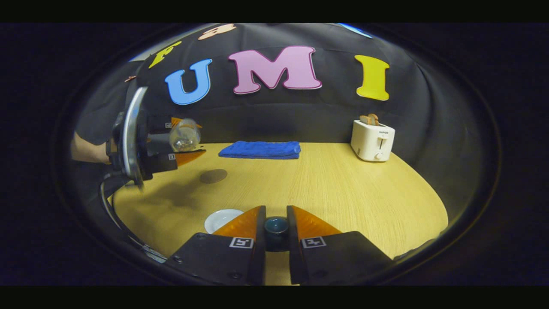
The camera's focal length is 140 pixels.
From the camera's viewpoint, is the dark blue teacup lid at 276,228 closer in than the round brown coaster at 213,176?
Yes
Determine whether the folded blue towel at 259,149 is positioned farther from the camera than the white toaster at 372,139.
Yes
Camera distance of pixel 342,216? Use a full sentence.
By my estimate, pixel 342,216 is 260 mm from the camera.
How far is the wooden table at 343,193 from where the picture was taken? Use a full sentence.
Measured from the camera, the wooden table at 343,193 is 334 mm away.
